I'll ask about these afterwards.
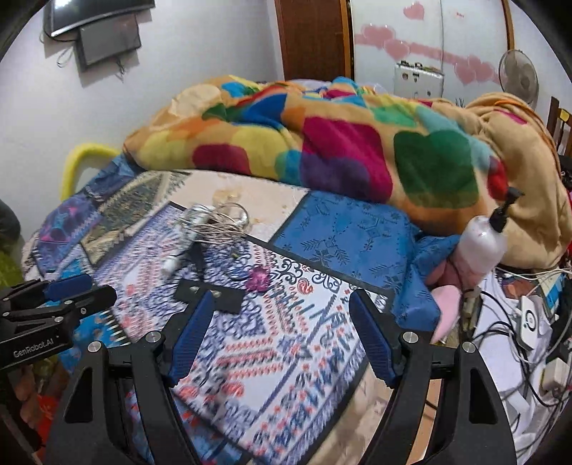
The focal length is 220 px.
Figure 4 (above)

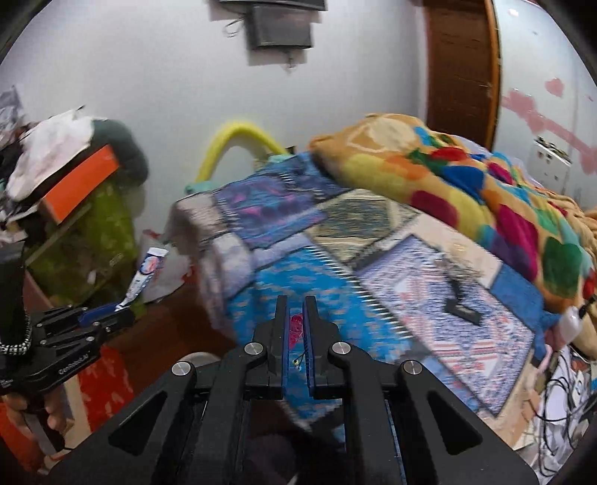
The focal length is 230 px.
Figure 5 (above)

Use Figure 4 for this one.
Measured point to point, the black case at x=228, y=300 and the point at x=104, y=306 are 112mm apart.
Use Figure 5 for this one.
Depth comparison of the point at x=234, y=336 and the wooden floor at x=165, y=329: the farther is the wooden floor at x=165, y=329.
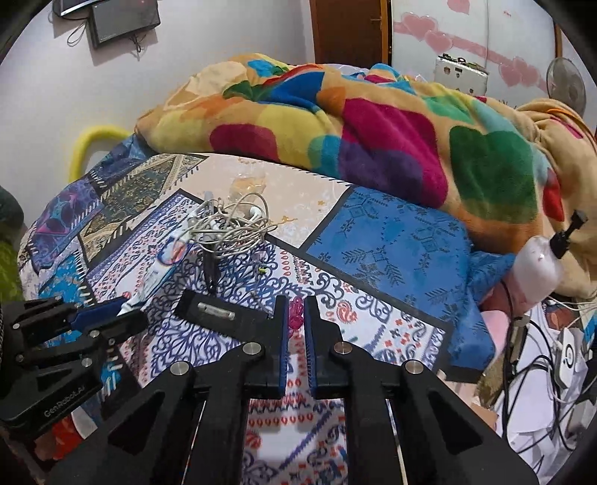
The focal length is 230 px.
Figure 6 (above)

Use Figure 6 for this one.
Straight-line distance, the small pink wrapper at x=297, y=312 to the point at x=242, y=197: 136mm.
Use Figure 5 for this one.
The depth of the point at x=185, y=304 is 914mm.
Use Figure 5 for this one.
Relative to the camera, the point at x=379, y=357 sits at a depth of 252mm.
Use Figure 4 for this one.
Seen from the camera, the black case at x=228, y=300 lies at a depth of 190mm.
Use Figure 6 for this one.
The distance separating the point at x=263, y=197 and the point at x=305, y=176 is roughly 55mm.
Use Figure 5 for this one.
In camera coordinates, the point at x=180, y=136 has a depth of 947mm.
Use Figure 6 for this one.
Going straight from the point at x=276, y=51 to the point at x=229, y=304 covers 2364mm.
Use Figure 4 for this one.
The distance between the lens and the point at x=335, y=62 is 1819mm.
